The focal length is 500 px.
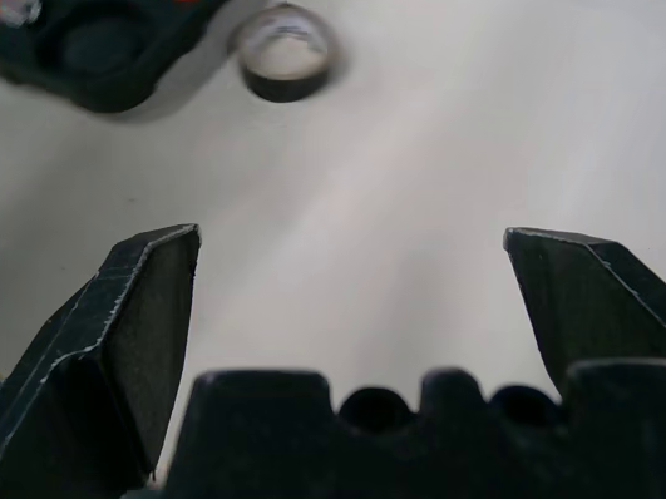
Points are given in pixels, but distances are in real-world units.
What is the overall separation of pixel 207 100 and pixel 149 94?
0.094 feet

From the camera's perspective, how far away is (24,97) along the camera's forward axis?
236 mm

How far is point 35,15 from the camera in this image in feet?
0.77

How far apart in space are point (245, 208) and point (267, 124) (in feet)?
0.15

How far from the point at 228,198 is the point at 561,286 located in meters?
0.16

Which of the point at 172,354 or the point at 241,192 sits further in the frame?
the point at 241,192

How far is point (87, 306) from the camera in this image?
0.208 ft

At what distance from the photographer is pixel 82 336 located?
0.192ft

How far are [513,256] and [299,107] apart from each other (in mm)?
160

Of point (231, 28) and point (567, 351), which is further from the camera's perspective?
point (231, 28)

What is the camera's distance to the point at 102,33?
236 mm

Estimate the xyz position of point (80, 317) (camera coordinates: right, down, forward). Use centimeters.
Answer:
(-3.2, 0.9, 6.2)

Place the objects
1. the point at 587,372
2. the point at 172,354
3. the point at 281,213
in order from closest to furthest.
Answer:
the point at 587,372 → the point at 172,354 → the point at 281,213

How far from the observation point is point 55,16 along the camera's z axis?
9.29 inches

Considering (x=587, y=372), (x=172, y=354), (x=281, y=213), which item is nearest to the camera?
(x=587, y=372)

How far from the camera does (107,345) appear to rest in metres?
0.06

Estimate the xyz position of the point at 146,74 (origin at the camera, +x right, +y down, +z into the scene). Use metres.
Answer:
(-0.088, -0.083, 0.229)

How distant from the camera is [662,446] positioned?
0.05 metres

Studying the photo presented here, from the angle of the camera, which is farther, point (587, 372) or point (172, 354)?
point (172, 354)

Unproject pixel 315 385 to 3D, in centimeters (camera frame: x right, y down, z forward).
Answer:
(-0.2, 1.5, 5.4)

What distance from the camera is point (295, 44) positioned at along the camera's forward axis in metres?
0.25

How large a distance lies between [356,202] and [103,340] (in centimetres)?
16.9

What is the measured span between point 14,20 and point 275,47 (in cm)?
12.8
